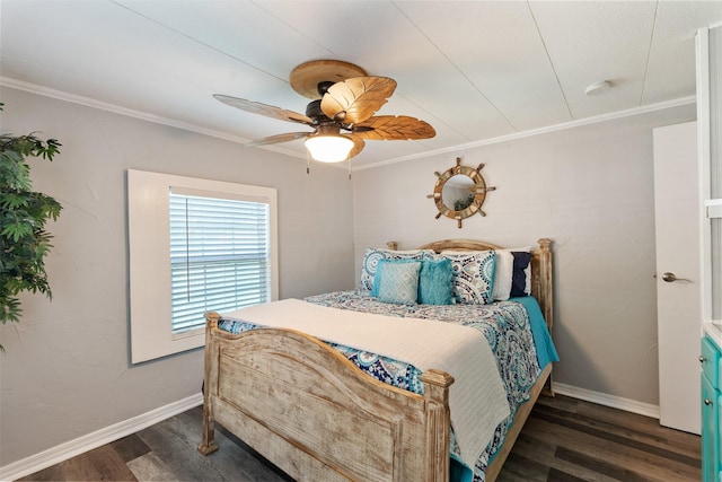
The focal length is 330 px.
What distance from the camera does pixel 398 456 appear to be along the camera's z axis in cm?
122

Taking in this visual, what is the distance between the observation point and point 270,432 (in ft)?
5.59

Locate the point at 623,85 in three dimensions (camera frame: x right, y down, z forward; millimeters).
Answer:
(1662, -986, 2078)

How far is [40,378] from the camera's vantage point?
78.2 inches

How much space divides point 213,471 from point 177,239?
163 cm

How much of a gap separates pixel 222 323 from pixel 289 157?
1.96 meters

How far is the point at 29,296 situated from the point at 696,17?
3683mm

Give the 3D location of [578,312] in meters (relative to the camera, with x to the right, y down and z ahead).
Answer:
(1.79, 0.59, 2.71)

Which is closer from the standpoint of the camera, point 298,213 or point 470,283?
point 470,283

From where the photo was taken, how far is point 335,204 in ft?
13.1

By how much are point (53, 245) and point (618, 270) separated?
3.92 m

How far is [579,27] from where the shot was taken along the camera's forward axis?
150 centimetres

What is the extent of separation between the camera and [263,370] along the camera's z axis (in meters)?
1.77

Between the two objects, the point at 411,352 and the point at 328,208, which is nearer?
the point at 411,352

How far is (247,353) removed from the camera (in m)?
1.86

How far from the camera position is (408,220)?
3.70 m

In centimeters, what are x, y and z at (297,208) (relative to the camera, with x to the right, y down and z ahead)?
(-69, -35, 354)

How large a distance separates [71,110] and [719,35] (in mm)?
3542

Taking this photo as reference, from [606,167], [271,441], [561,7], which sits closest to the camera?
[561,7]

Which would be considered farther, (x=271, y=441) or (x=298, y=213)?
(x=298, y=213)

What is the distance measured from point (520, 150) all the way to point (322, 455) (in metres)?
2.84

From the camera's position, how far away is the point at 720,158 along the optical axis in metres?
1.45

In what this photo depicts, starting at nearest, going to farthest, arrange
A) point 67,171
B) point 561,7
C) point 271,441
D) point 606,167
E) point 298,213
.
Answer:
point 561,7 → point 271,441 → point 67,171 → point 606,167 → point 298,213
